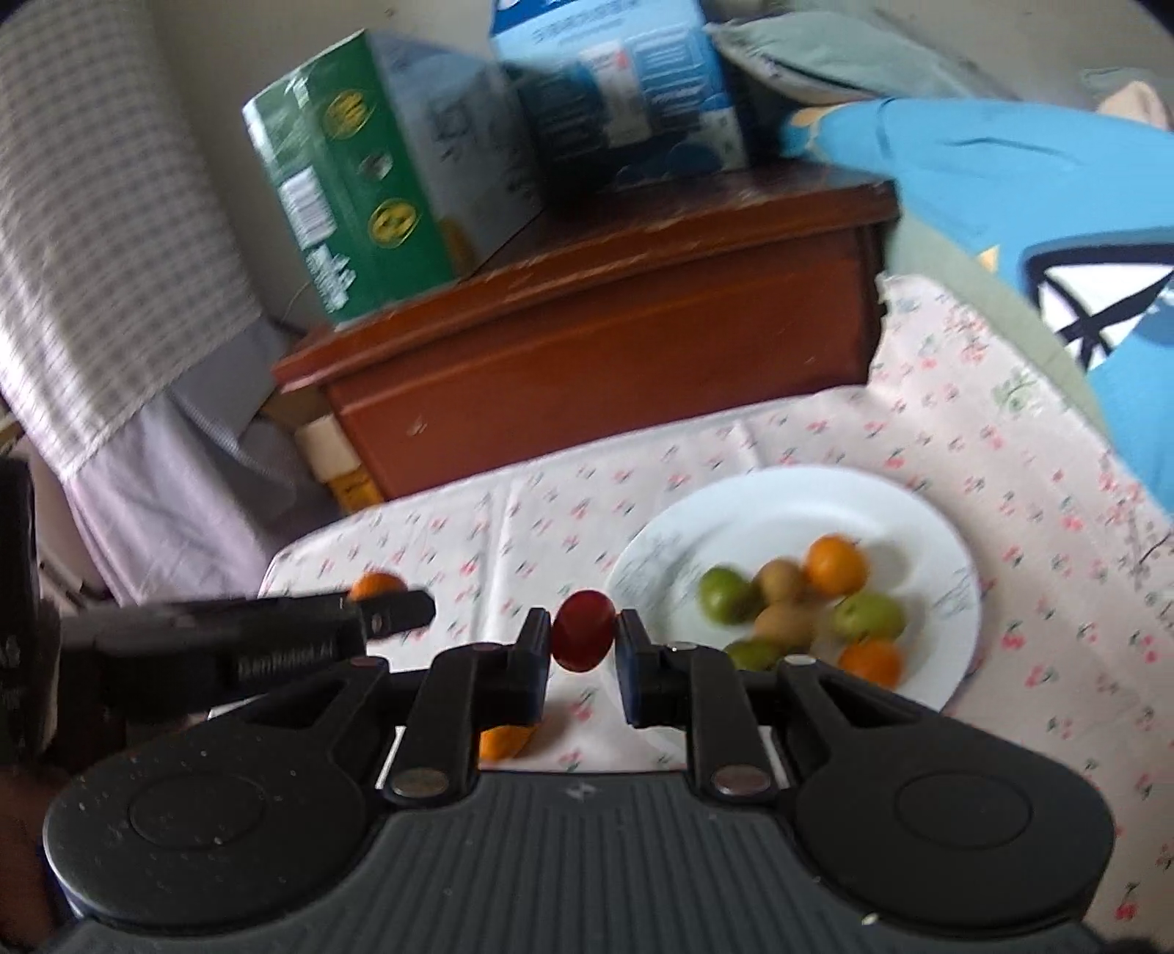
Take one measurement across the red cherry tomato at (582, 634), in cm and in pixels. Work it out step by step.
Physical size ≈ 2.2 cm
Opposite edges: (578, 672), (587, 591)
Size in the image = √((587 - 578)² + (672 - 591)²) = 81 px
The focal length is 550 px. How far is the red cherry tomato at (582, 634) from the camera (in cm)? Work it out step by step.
Depth = focal length × physical size / size in the image = 550 × 2.2 / 81 = 14.9 cm
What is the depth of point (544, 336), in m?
0.38
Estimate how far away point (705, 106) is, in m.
0.42
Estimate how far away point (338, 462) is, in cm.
59.5
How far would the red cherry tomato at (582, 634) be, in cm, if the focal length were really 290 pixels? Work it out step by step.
Depth = focal length × physical size / size in the image = 290 × 2.2 / 81 = 7.9 cm
